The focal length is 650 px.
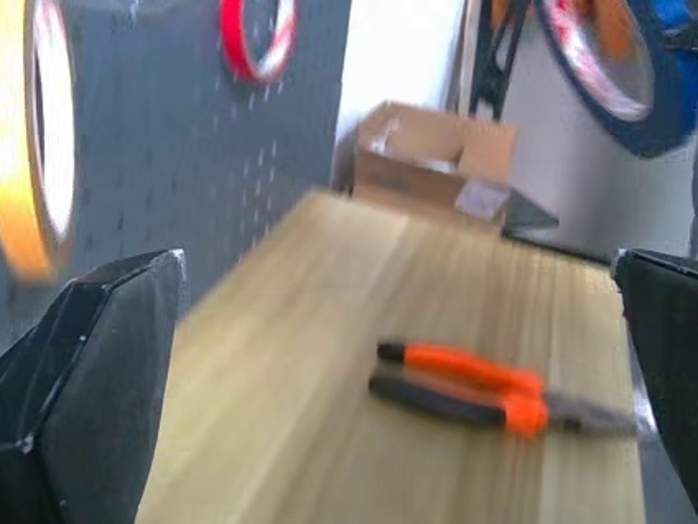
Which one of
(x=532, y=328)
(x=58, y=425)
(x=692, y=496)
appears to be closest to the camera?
(x=58, y=425)

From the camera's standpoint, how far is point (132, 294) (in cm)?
8.4

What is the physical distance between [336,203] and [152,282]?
534 mm

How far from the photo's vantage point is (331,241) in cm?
57.9

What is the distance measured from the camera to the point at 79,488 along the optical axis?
68mm

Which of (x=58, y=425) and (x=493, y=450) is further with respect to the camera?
(x=493, y=450)

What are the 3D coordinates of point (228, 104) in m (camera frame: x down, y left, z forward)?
(-0.115, 0.088, 0.469)

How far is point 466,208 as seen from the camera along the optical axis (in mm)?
1132

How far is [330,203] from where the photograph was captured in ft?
2.028

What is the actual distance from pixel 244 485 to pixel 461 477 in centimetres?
12.4

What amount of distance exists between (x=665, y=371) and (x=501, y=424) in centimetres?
33.1

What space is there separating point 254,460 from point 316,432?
43 mm

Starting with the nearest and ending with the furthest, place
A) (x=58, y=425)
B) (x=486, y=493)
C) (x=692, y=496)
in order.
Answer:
(x=58, y=425)
(x=692, y=496)
(x=486, y=493)

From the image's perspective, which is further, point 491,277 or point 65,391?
point 491,277

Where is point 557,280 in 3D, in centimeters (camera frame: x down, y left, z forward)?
(1.6, -18.3, 57.3)

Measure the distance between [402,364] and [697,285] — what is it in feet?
1.191

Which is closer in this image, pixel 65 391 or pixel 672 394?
pixel 65 391

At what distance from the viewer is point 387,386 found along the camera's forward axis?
0.414m

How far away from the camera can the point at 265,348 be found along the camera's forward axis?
1.472 ft

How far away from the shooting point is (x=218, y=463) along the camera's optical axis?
0.362 metres

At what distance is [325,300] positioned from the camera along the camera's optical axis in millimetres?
509

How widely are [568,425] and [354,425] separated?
13.6 cm

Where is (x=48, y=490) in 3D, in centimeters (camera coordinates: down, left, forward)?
(2.2, 2.8, 6.3)
